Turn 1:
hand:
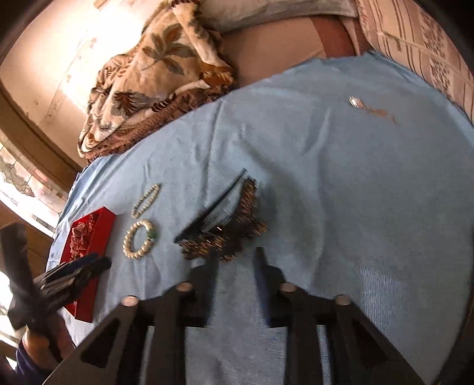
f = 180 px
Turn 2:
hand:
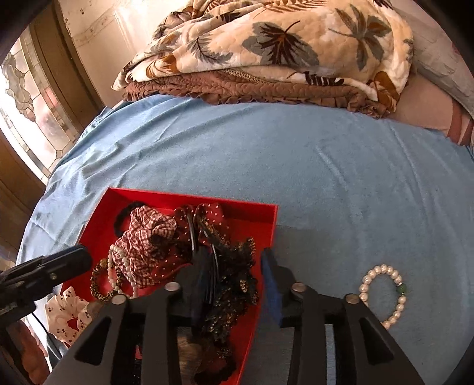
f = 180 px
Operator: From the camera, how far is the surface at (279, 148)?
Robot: 10.0 in
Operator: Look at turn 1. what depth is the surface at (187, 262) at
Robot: 7.4 in
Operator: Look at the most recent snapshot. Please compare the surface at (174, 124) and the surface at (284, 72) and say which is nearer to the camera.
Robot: the surface at (284, 72)
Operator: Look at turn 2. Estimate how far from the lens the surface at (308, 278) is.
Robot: 6.0 in
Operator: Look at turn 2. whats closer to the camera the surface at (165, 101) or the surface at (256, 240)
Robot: the surface at (256, 240)
